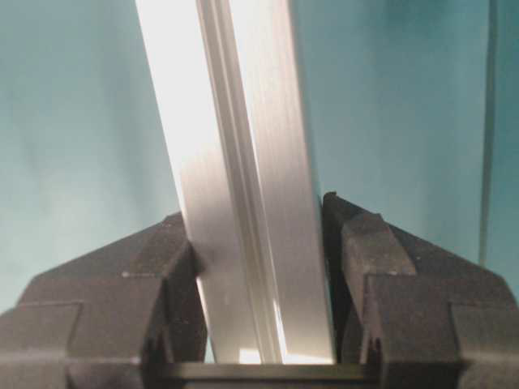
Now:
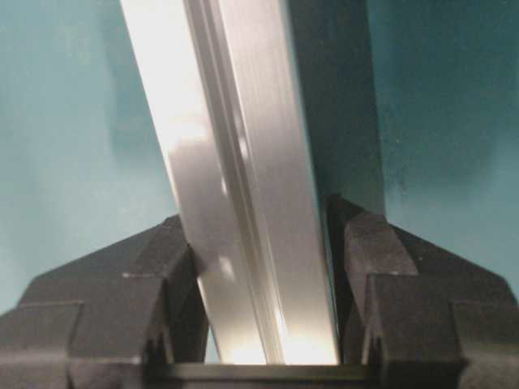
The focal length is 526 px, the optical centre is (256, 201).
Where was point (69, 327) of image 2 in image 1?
on the gripper
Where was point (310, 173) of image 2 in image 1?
moved
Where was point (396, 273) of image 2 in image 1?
on the gripper
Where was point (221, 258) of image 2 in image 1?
moved
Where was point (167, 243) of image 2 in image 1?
on the gripper
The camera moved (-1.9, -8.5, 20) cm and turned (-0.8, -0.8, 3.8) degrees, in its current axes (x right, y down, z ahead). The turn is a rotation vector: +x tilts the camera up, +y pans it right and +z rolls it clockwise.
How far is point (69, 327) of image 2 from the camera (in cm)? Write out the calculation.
Match in image 1: it moves with the camera, so can't triangulate
Estimated depth: about 8.0 cm
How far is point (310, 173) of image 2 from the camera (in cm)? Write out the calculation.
Match in image 1: it moved, so can't triangulate
Estimated depth: about 10.8 cm
